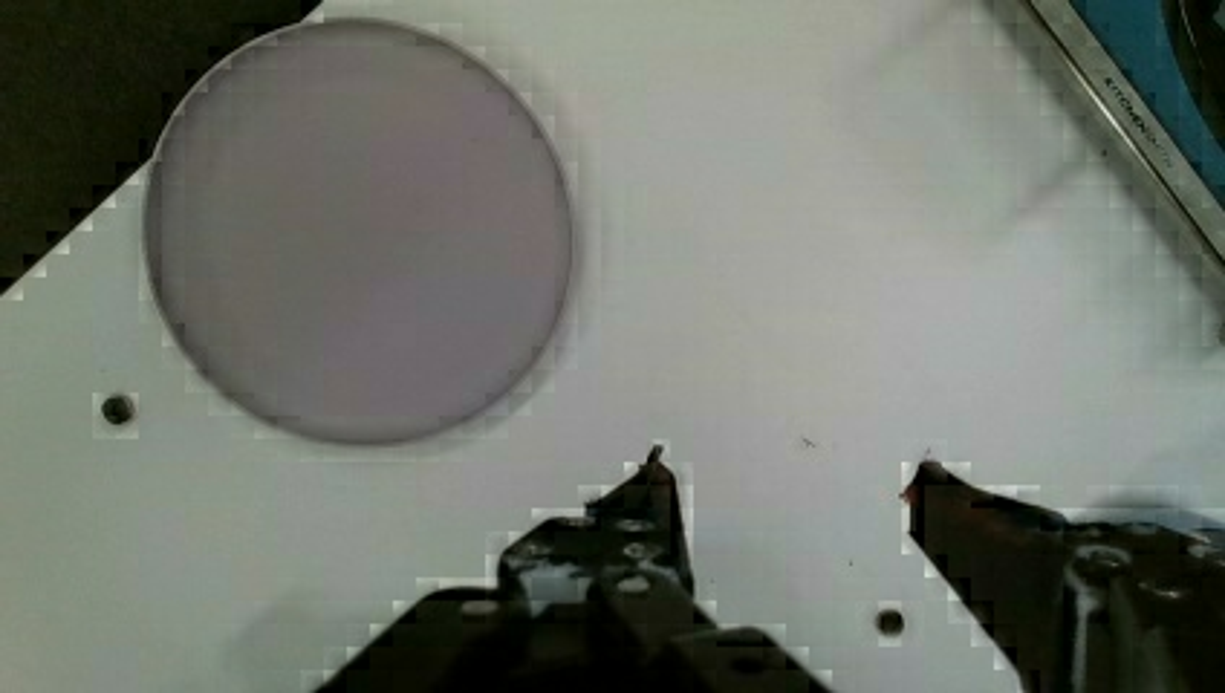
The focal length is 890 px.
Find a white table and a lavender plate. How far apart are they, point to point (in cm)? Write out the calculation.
White table: pixel (752, 290), depth ~ 53.0 cm
Lavender plate: pixel (353, 229), depth ~ 48.3 cm
Gap across the image ~ 22.5 cm
Depth gap = 53.0 - 48.3 = 4.7 cm
Distance = sqrt(gap across the image**2 + depth gap**2) = sqrt(22.5**2 + 4.7**2) = 23.0 cm
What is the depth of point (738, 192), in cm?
53.0
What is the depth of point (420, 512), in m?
0.53
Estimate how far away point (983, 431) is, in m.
0.53
